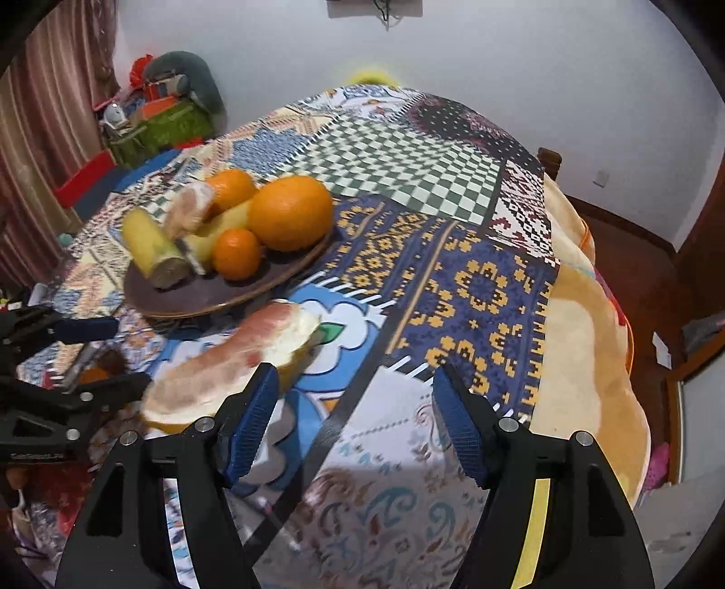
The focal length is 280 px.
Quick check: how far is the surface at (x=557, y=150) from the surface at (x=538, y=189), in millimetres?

1153mm

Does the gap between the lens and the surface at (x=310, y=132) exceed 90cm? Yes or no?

no

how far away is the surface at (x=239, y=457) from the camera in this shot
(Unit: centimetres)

7cm

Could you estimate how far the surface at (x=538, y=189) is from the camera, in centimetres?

31cm

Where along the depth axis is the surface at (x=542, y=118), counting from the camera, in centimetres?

87cm

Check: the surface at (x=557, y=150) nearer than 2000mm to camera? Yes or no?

yes

